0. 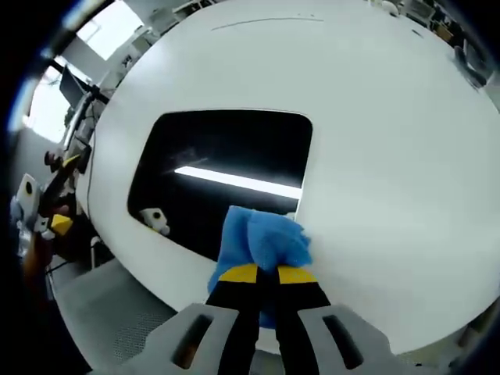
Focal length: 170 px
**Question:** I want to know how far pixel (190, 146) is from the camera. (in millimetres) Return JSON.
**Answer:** {"answer_mm": 174}

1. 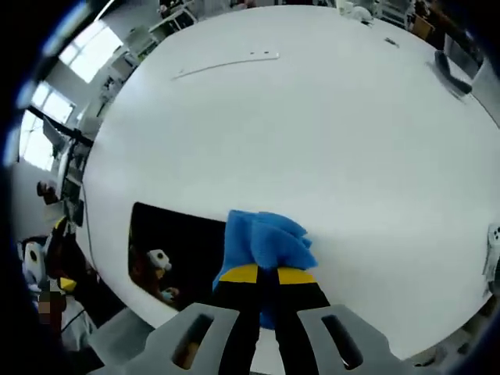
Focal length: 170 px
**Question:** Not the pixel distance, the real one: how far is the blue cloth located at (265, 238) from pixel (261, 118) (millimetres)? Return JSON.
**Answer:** {"answer_mm": 186}

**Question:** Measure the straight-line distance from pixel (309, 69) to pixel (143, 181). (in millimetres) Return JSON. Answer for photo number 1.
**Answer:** {"answer_mm": 379}

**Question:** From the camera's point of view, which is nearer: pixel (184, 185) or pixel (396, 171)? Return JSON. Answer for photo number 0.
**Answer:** {"answer": "pixel (396, 171)"}

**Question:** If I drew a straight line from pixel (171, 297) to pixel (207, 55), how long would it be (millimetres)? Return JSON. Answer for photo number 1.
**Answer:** {"answer_mm": 551}

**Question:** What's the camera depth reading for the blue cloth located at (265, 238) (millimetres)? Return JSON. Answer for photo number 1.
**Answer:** {"answer_mm": 105}

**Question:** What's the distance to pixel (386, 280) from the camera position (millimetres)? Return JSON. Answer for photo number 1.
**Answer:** {"answer_mm": 143}

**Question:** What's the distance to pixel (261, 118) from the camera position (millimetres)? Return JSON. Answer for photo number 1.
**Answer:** {"answer_mm": 229}

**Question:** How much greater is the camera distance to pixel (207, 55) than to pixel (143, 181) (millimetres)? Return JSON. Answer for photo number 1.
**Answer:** {"answer_mm": 64}

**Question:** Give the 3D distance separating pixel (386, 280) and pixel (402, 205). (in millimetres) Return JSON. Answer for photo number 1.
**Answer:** {"answer_mm": 102}

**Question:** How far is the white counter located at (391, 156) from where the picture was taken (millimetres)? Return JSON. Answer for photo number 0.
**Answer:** {"answer_mm": 125}

